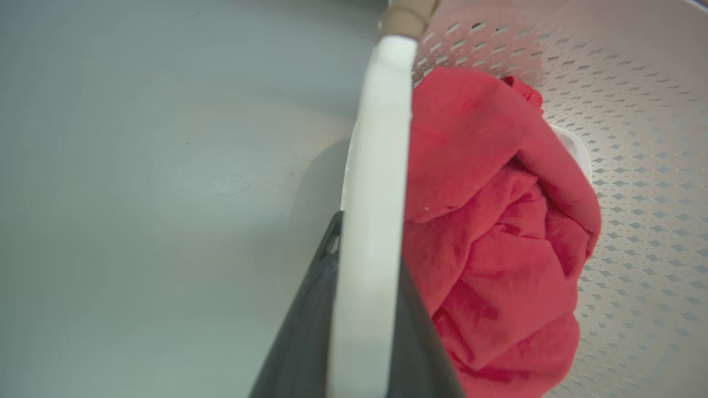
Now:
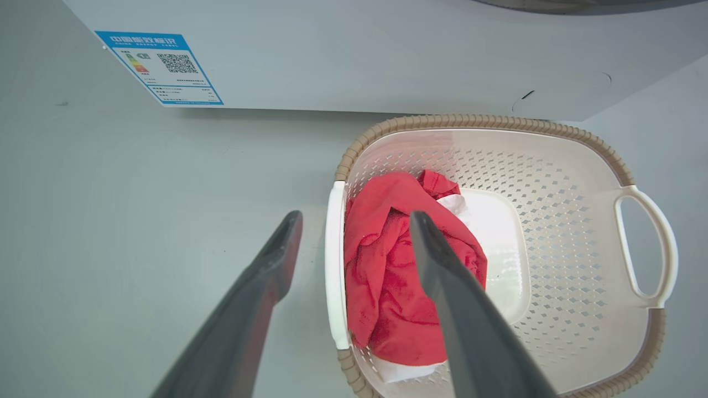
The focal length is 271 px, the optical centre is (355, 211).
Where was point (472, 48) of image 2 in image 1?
out of view
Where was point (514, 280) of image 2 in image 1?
hidden
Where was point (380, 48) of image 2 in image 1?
out of view
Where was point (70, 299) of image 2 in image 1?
out of view
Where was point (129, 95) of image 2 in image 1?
out of view
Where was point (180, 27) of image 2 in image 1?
out of view
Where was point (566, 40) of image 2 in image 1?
out of view
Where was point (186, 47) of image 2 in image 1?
out of view
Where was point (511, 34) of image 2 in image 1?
out of view
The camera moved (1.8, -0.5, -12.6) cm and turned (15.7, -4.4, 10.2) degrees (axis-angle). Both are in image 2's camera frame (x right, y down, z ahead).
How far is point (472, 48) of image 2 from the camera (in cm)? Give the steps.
Match in image 1: out of view, so can't triangulate
Estimated depth ≈ 24.8 cm
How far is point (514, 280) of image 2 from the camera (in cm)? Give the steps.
Match in image 1: hidden, so can't triangulate
Estimated depth ≈ 35.4 cm
